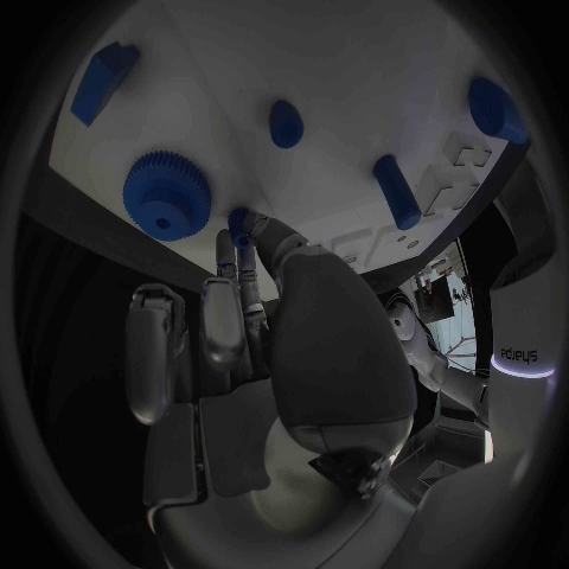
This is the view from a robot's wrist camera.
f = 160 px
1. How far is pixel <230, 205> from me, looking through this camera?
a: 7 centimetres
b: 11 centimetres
b: 11 centimetres
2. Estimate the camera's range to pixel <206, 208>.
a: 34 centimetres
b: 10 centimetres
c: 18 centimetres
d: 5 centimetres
b: 10 centimetres
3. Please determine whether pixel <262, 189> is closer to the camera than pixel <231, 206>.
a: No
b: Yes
b: Yes
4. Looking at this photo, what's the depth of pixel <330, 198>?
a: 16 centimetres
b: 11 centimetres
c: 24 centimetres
b: 11 centimetres
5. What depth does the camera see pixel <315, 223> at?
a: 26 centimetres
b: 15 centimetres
b: 15 centimetres
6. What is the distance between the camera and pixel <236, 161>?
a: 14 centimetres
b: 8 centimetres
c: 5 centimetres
b: 8 centimetres
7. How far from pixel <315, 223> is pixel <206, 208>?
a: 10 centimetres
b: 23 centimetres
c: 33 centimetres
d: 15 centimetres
a: 10 centimetres
